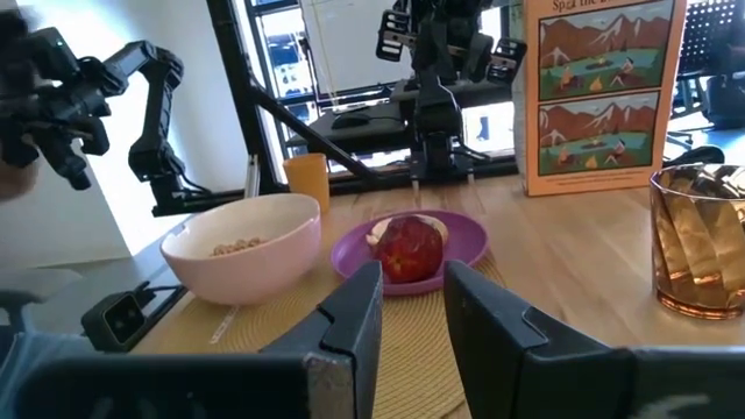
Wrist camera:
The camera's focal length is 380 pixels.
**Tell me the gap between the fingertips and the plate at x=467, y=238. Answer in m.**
0.377m

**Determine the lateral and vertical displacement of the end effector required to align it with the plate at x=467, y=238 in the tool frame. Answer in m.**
right: 0.097m, then down: 0.143m

